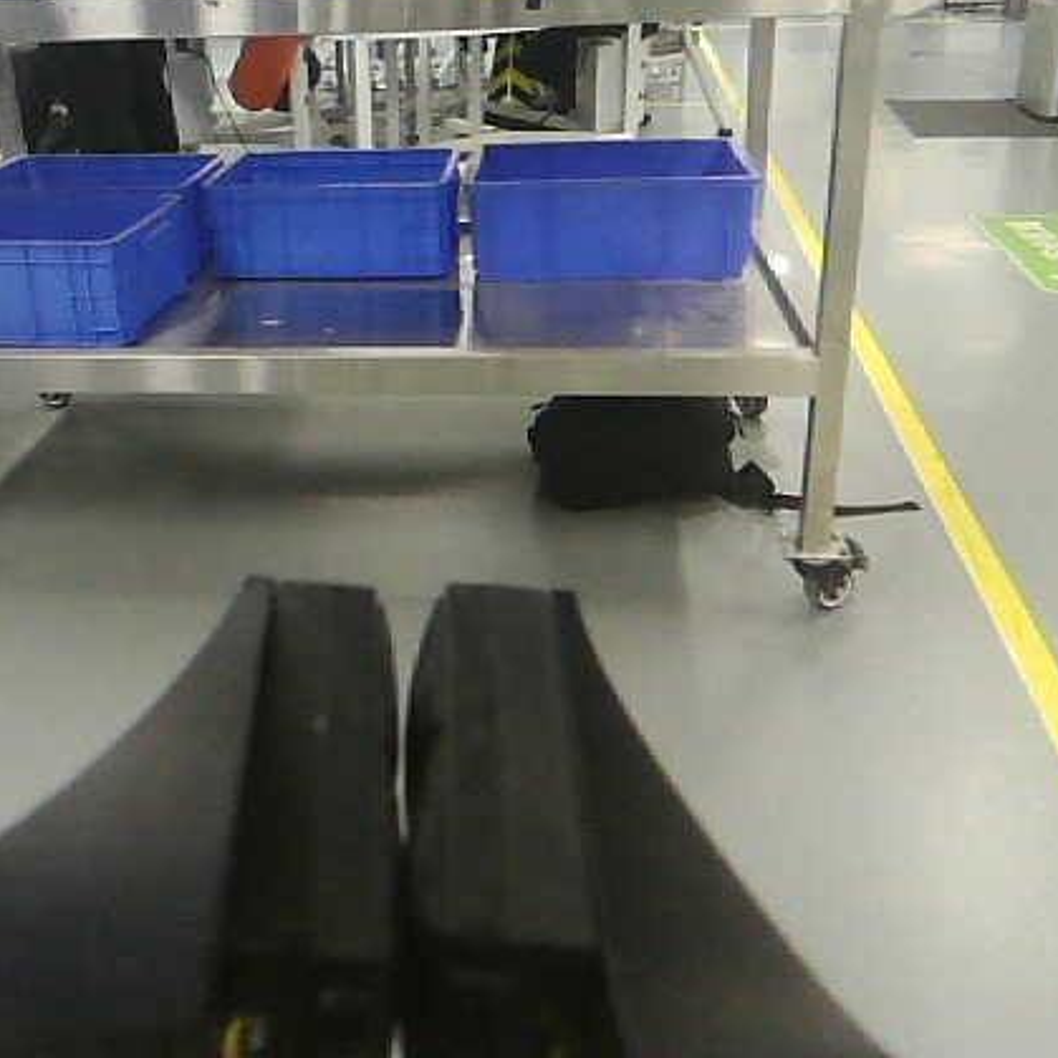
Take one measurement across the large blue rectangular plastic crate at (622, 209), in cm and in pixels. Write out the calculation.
Real span ~ 42.8 cm
Endpoints: (473, 209), (753, 209)
Span in pixels = 753 - 473 = 280 px
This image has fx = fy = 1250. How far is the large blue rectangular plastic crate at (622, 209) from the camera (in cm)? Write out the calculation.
Depth = focal length * real span / span in pixels = 1250 * 42.8 / 280 = 191.1 cm
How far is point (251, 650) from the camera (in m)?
0.10
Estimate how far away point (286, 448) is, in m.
2.31
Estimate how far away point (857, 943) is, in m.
1.23
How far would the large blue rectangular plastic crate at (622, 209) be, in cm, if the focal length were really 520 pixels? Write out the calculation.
Depth = focal length * real span / span in pixels = 520 * 42.8 / 280 = 79.5 cm
